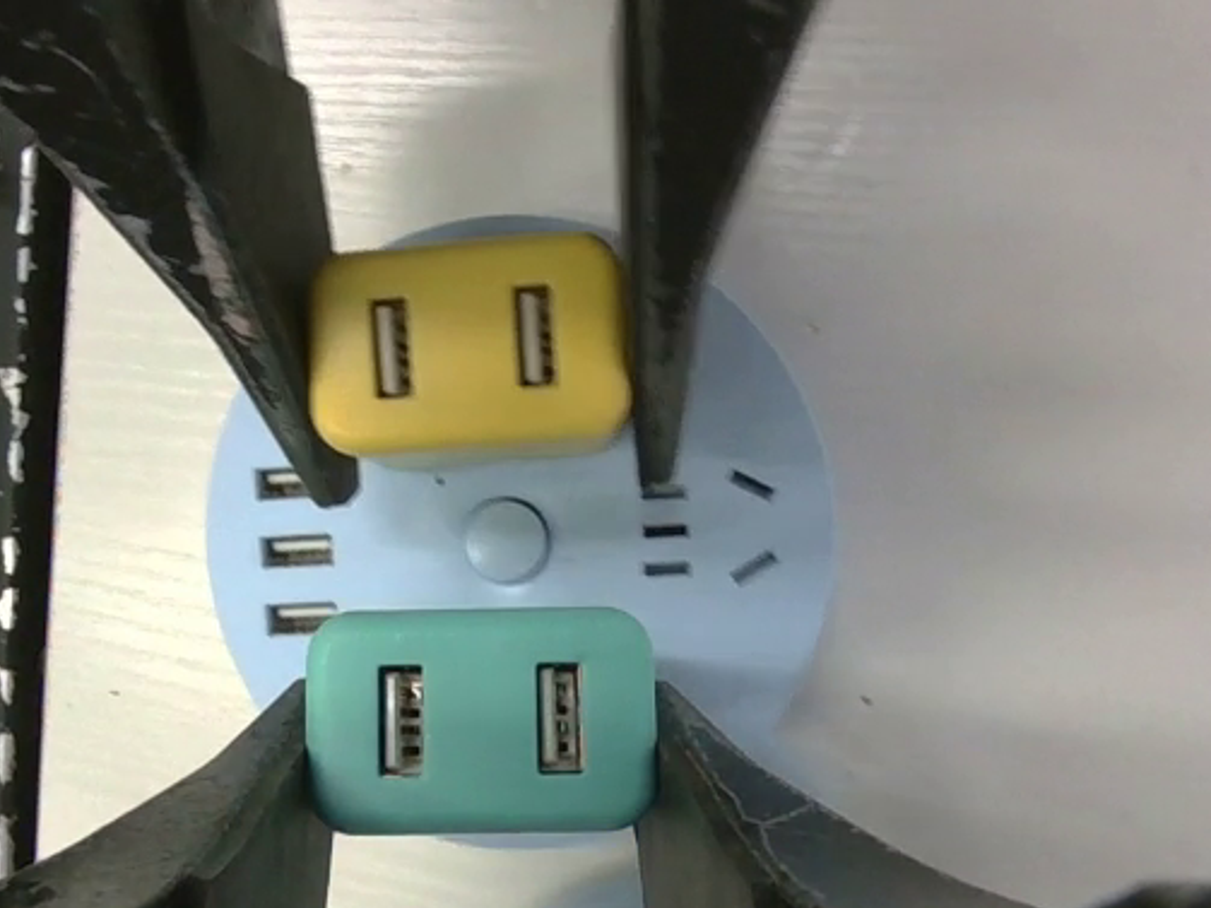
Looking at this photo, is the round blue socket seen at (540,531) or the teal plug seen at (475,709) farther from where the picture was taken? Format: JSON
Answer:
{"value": "round blue socket"}
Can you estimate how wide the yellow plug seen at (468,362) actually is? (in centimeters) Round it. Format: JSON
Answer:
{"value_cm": 3}
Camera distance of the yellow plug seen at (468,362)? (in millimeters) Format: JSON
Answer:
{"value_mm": 129}
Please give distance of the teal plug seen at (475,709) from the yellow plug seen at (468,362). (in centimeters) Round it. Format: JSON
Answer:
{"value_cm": 4}
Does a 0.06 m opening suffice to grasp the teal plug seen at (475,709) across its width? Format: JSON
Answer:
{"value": true}
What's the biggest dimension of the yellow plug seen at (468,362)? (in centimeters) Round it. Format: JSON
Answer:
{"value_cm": 4}
